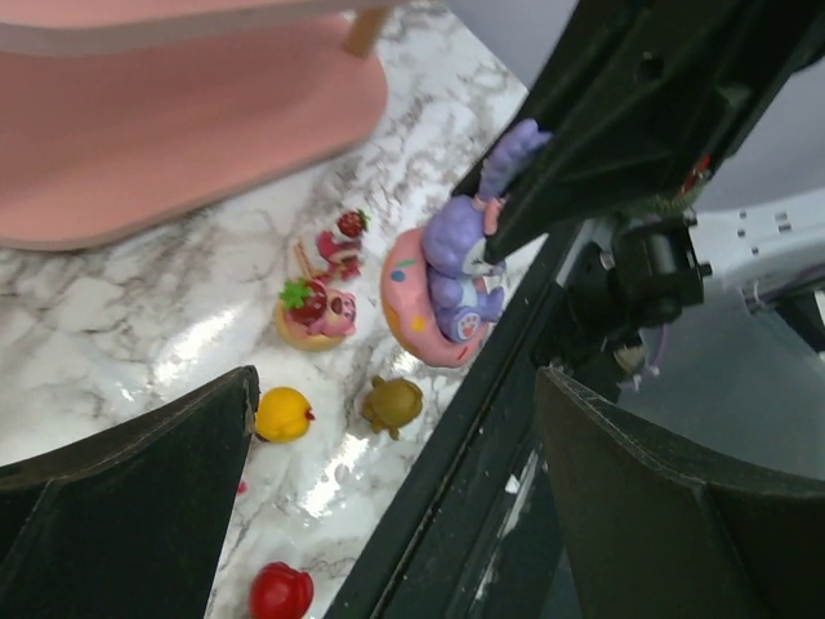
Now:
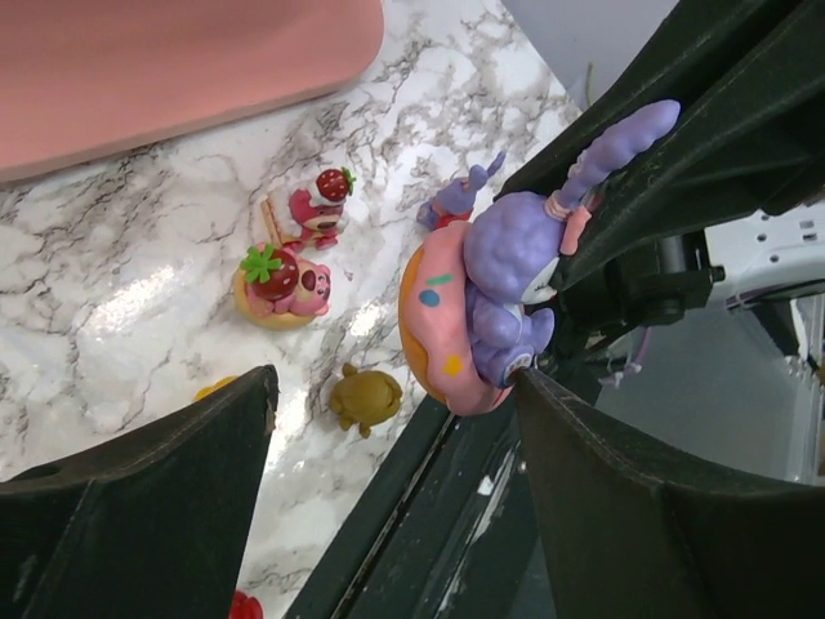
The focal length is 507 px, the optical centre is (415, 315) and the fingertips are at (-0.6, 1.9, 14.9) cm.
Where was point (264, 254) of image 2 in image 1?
[298, 285]
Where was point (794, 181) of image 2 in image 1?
[672, 172]
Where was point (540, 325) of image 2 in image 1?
[493, 298]
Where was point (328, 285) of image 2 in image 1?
[353, 309]
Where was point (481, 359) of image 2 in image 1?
[443, 321]
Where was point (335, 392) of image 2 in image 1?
[367, 401]
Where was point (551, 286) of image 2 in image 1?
[486, 262]
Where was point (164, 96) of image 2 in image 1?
[212, 167]
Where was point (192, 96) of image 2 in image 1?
[234, 165]
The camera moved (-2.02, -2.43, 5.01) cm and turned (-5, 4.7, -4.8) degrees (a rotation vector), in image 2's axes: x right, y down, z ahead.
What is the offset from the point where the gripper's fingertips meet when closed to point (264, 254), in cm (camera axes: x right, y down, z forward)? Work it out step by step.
Match in image 1: (298, 285)
Lens distortion: small
Corrected for the turn = (298, 285) rotated by (5, -4.7, 4.8) degrees = (257, 227)
Shift in y = 227 - 254 = -27 px
Pixels from centre = 227 - 315 = -88 px
Depth = (focal length * move down - pixels from centre * move ahead) / shift = (507 * (-2.43) - (-88) * 5.01) / (-27) = (-1232.01 - (-440.88)) / (-27) = -791.13 / (-27) = 29.3 cm
Right of the camera = (x - centre x) * depth / focal length = (264 - 415) * 29.3 / 507 = -8.7 cm
Down from the camera = (y - centre y) * depth / focal length = (254 - 315) * 29.3 / 507 = -3.5 cm
Offset = (right, down, depth) - fingertips = (-8.7, -3.5, 29.3) - (-0.6, 1.9, 14.9) = (-8.1, -5.4, 14.4) cm
If I closed now, would that point be between the fingertips? no
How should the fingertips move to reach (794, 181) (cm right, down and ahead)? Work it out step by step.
Match in image 1: (672, 172)
Lens distortion: small
Corrected for the turn = (672, 172) rotated by (5, -4.7, 4.8) degrees = (640, 150)
Shift in x = 640 - 794 = -154 px
Pixels from centre = 640 - 415 = 225 px
Depth = (focal length * move right - pixels from centre * move ahead) / shift = (507 * (-2.02) - 225 * 5.01) / (-154) = (-1024.14 - 1127.25) / (-154) = -2151.39 / (-154) = 14.0 cm
Right of the camera: about 10.6 cm
Down from the camera: about -3.8 cm
Offset = (right, down, depth) - fingertips = (10.6, -3.8, 14.0) - (-0.6, 1.9, 14.9) = (11.2, -5.7, -0.9) cm
If I closed now, would that point be between the fingertips? no
